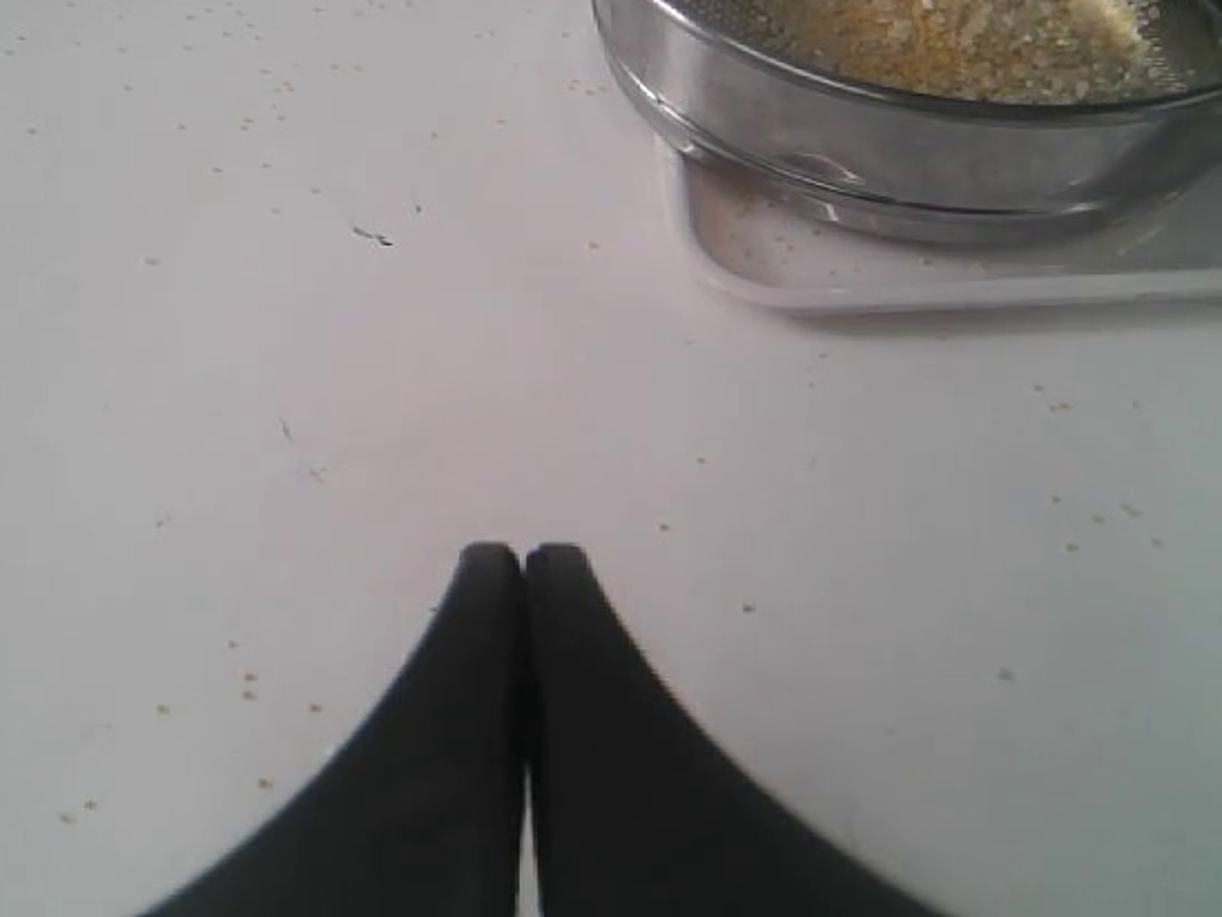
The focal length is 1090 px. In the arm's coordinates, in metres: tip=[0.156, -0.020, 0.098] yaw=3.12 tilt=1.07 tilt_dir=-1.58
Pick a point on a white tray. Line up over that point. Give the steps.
White tray: at (754, 248)
Going straight down, the gripper lands at: (522, 896)
Offset right in the image ≈ 0.066 m
Offset up in the image ≈ 0.165 m
Image right, in the arm's axes = (cos(yaw), sin(yaw)) = (cos(3.12), sin(3.12)) = (-1.000, 0.022)
Image up, in the arm's axes = (-sin(yaw), cos(yaw)) = (-0.022, -1.000)
Move = offset right × image right + offset up × image up = 0.066 × (-1.000, 0.022) + 0.165 × (-0.022, -1.000) = (-0.070, -0.164) m
Goal = tip + move = (0.156, -0.020) + (-0.070, -0.164) = (0.086, -0.184) m
Length of the move = √((-0.070)² + (-0.164)²) = 0.178 m
Lined up already (within 0.02 m)? 0.178 ≥ 0.02, so no
